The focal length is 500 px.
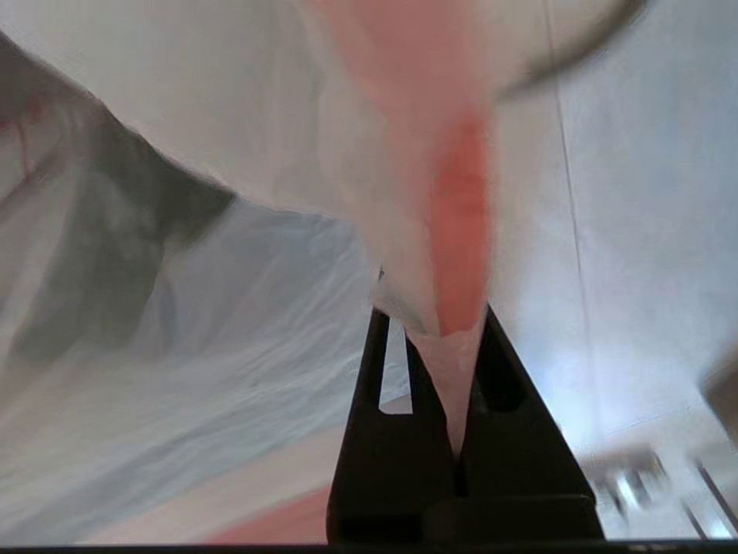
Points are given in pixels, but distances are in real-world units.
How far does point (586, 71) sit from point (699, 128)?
18.4 cm

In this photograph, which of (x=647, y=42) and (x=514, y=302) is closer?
(x=647, y=42)

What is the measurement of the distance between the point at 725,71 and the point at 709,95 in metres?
0.027

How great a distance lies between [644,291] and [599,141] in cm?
25.6

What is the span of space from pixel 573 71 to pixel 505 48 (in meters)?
0.084

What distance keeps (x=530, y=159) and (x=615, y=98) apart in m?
0.111

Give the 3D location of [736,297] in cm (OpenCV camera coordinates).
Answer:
(54.3, 3.0, 71.1)

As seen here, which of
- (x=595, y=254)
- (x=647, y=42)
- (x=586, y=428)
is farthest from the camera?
(x=586, y=428)

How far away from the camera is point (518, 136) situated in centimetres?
55.1

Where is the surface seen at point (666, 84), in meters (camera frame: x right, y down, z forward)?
(0.331, -0.215, 0.540)

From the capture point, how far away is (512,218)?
63.2 cm

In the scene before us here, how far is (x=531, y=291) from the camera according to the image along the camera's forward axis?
717mm

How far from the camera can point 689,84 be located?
0.545m

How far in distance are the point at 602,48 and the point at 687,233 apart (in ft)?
0.985

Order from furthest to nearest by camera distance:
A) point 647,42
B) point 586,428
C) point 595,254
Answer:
point 586,428 > point 595,254 > point 647,42

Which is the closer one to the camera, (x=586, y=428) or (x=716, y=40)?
(x=716, y=40)

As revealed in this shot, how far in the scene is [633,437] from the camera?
926mm

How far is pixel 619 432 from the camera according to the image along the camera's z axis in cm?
91.9

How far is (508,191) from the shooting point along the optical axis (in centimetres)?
60.6

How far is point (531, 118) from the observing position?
54.0cm

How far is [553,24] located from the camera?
0.478 m

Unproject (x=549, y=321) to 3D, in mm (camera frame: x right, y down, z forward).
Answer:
(276, 68, 751)
